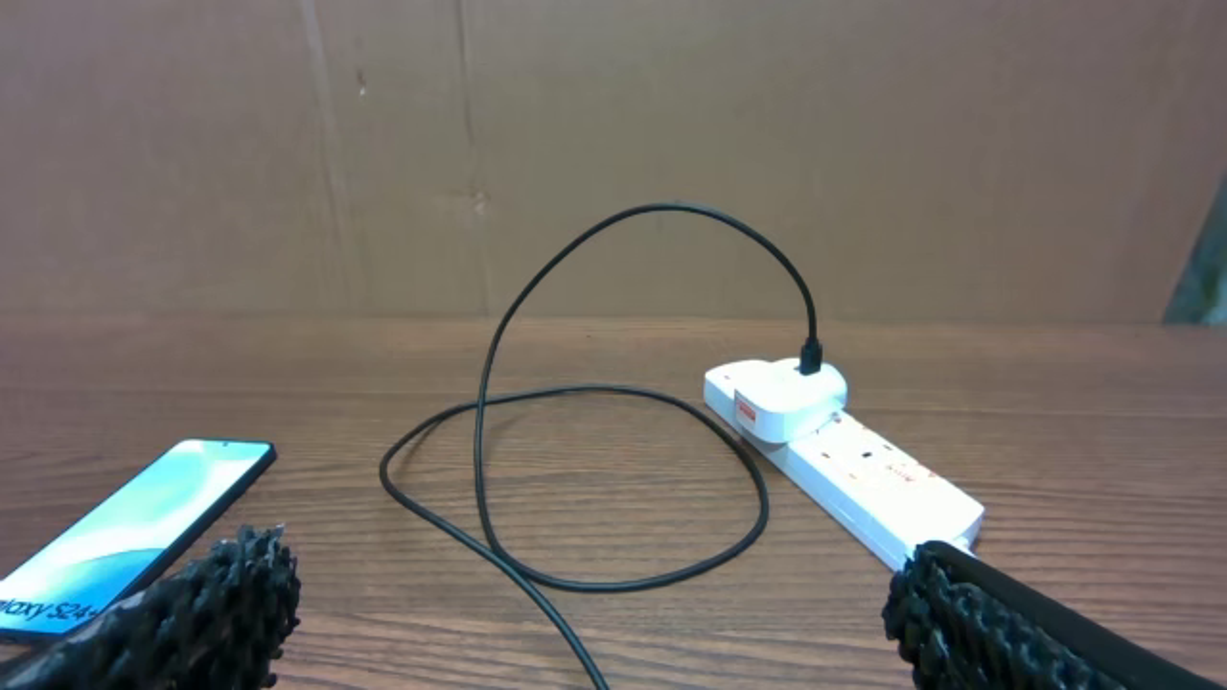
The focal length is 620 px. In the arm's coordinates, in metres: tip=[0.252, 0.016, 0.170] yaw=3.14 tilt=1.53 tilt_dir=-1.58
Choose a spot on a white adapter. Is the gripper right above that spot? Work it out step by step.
White adapter: pixel (902, 508)
Spot straight below the gripper: below the picture
Error right in the picture ≈ 0.152 m
Error up in the picture ≈ 0.185 m
Picture right, in the arm's axes = (cos(yaw), sin(yaw)) = (cos(3.14), sin(3.14)) = (-1.000, 0.002)
Picture up, in the arm's axes = (-sin(yaw), cos(yaw)) = (-0.002, -1.000)
Move = error right * picture right + error up * picture up = 0.152 * (-1.000, 0.002) + 0.185 * (-0.002, -1.000) = (-0.152, -0.185) m
New position = tip + move = (0.252, 0.016) + (-0.152, -0.185) = (0.100, -0.169) m
Length of the move = sqrt((-0.152)^2 + (-0.185)^2) = 0.239 m
Lined up (within 0.02 m)? 0.239 >= 0.02, so no
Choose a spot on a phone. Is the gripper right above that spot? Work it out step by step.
Phone: pixel (112, 552)
Spot straight below the gripper: below the picture
Error right in the picture ≈ -0.278 m
Error up in the picture ≈ 0.182 m
Picture right, in the arm's axes = (cos(yaw), sin(yaw)) = (cos(3.14), sin(3.14)) = (-1.000, 0.002)
Picture up, in the arm's axes = (-sin(yaw), cos(yaw)) = (-0.002, -1.000)
Move = error right * picture right + error up * picture up = -0.278 * (-1.000, 0.002) + 0.182 * (-0.002, -1.000) = (0.278, -0.183) m
New position = tip + move = (0.252, 0.016) + (0.278, -0.183) = (0.530, -0.167) m
Length of the move = sqrt(0.278^2 + (-0.183)^2) = 0.333 m
Lined up (within 0.02 m)? 0.333 >= 0.02, so no
